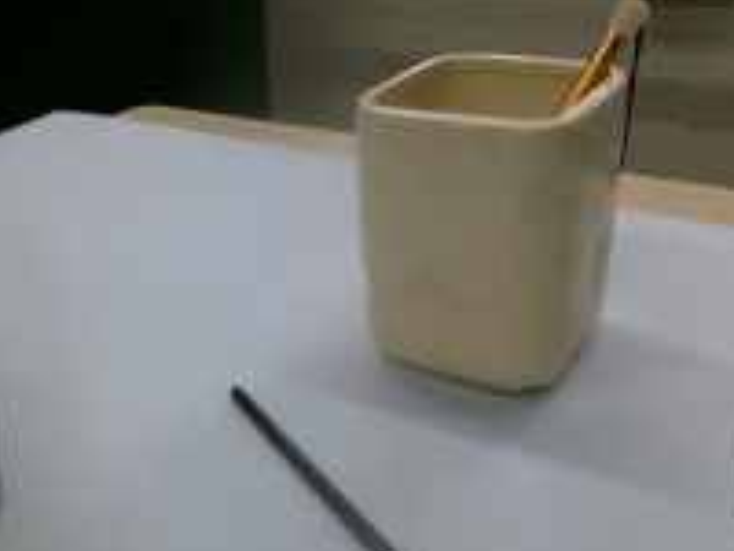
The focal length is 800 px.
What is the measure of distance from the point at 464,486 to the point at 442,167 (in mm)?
109

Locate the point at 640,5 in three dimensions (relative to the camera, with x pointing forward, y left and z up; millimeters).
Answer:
(300, -98, 97)

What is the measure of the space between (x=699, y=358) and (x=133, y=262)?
28.6 centimetres

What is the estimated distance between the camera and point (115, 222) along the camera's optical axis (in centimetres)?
48.7

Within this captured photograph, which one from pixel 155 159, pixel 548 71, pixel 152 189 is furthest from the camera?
pixel 155 159

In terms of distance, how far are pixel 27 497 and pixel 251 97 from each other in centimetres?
129.3

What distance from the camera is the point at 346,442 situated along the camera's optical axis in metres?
0.29

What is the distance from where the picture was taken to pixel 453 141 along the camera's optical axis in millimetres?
269

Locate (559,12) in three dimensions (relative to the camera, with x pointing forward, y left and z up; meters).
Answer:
(1.501, -0.345, 0.476)

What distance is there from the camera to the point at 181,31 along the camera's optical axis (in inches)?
58.47

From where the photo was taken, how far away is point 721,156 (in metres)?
1.49

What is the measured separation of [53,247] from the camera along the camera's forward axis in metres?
0.46

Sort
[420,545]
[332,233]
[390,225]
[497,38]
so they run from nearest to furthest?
[420,545] < [390,225] < [332,233] < [497,38]

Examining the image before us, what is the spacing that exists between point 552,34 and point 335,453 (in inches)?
54.27

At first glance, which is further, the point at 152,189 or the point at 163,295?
the point at 152,189

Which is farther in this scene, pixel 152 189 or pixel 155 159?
pixel 155 159

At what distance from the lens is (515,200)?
268mm

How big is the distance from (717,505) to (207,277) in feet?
0.85

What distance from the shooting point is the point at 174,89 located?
1.55 m

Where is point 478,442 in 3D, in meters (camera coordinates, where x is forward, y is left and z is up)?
(0.292, -0.040, -0.061)

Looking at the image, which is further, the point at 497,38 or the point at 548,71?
the point at 497,38

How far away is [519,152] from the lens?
260 mm

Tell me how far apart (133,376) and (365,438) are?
110 mm
